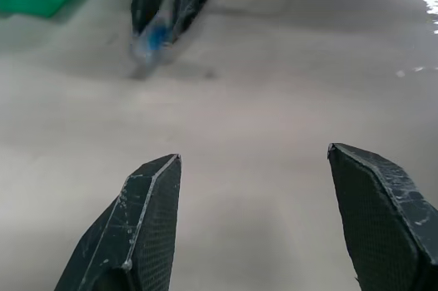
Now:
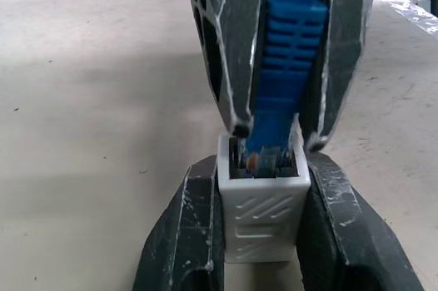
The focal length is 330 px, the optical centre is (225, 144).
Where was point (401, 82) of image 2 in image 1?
[368, 40]
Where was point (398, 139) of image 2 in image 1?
[332, 70]
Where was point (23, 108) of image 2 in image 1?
hidden
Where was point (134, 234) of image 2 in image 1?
[171, 78]
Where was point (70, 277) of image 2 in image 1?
[141, 86]
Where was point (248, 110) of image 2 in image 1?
moved
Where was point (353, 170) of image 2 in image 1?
[292, 77]
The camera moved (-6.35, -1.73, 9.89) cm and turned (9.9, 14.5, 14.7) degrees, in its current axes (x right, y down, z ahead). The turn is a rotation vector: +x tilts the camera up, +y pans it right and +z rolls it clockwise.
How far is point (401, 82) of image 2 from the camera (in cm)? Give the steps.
Match in image 1: (368, 40)
Lens distortion: small
Corrected for the turn = (368, 40) rotated by (-9.9, -14.5, -14.7) degrees = (253, 85)
Shift in x = 253 - 401 = -148 px
Pixels from centre = 253 - 225 = 28 px
Depth = (focal length × move right - pixels from centre × move ahead) / shift = (330 × (-6.35) - 28 × 9.89) / (-148) = (-2095.5 - 276.92) / (-148) = -2372.42 / (-148) = 16.0 cm
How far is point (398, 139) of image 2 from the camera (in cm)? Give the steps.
Match in image 1: (332, 70)
Lens distortion: small
Corrected for the turn = (332, 70) rotated by (-9.9, -14.5, -14.7) degrees = (231, 117)
Shift in x = 231 - 398 = -167 px
Pixels from centre = 231 - 225 = 6 px
Depth = (focal length × move right - pixels from centre × move ahead) / shift = (330 × (-6.35) - 6 × 9.89) / (-167) = (-2095.5 - 59.34) / (-167) = -2154.84 / (-167) = 12.9 cm
